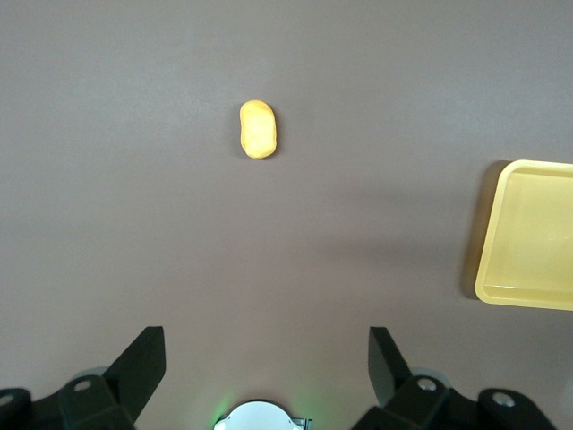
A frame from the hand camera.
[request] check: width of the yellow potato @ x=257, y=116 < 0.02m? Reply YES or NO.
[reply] NO.
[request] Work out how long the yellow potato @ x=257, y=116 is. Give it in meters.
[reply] About 0.090m.
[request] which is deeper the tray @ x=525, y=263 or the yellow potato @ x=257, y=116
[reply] The tray.
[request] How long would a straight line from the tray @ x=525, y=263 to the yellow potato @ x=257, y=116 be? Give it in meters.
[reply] About 0.547m.
